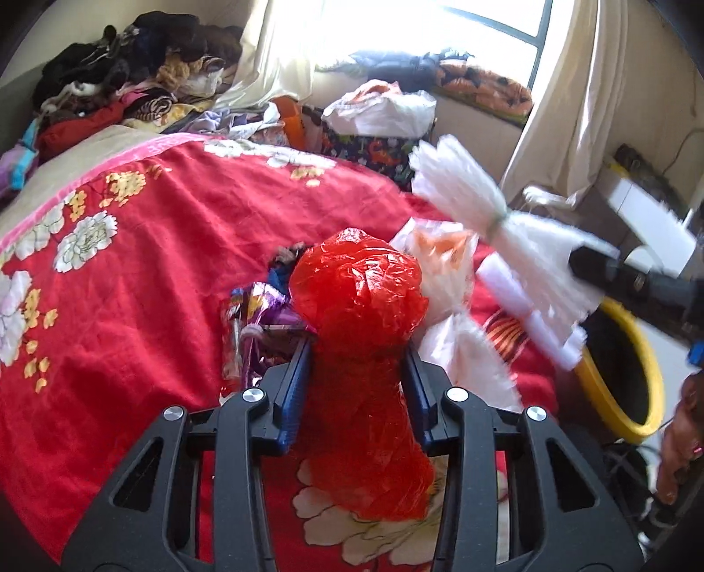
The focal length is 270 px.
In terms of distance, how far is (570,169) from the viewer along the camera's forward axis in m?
0.870

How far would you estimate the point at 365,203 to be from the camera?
0.323m

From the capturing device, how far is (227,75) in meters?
1.133

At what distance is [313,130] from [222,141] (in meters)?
1.164

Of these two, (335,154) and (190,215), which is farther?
(335,154)

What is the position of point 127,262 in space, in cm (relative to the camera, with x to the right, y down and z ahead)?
(-22.1, -1.8, 20.0)

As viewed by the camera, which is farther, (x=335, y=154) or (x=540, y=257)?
(x=335, y=154)

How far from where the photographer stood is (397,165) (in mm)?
1084

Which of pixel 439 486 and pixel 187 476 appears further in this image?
pixel 439 486

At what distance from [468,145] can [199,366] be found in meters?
1.530

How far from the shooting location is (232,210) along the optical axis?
0.281 m

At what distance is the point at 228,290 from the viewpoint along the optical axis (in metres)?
0.189

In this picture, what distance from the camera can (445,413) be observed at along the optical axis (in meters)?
0.072

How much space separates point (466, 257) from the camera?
19.1 cm

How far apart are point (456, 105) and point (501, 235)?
56.47 inches

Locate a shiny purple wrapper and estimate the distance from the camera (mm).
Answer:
[260,317], 139 mm

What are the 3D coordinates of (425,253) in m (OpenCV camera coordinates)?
(0.054, -0.019, 0.191)

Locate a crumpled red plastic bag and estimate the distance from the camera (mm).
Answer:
(359, 286), 101 mm

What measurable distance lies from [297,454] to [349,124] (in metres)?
1.135

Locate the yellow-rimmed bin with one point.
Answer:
(625,374)
